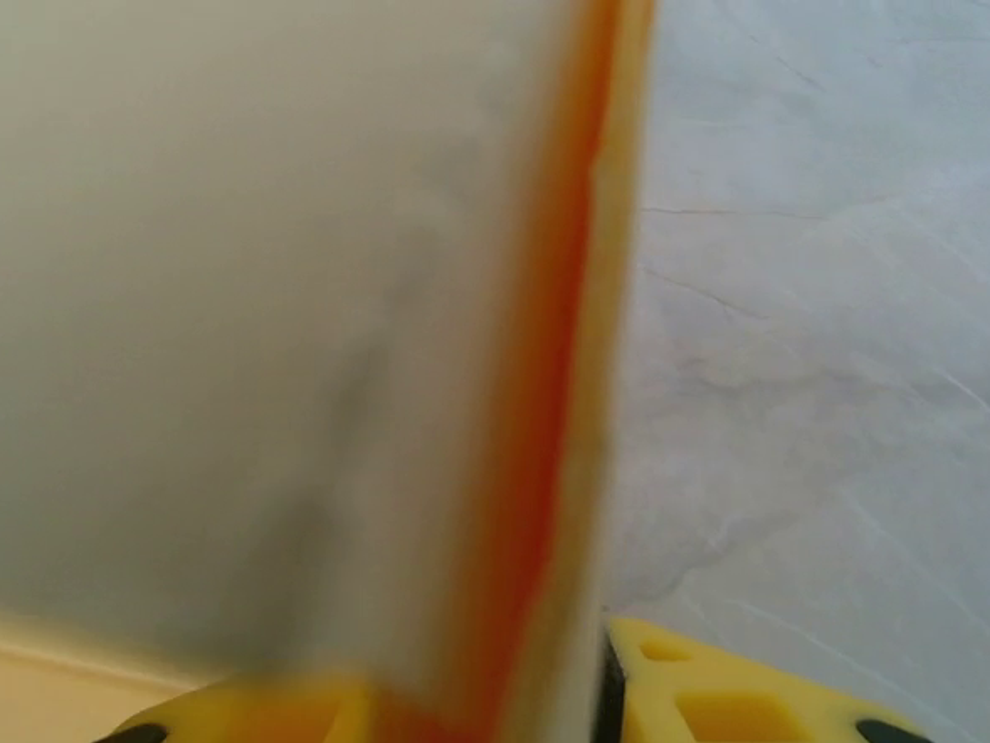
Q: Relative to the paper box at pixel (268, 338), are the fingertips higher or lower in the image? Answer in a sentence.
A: In the image, the fingertips appear lower than the paper box at pixel (268, 338).
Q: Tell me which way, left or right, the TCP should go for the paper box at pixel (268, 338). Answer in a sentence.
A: The paper box at pixel (268, 338) is positioned to the gripper's left.
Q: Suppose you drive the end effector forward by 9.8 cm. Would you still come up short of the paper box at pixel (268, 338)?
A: No
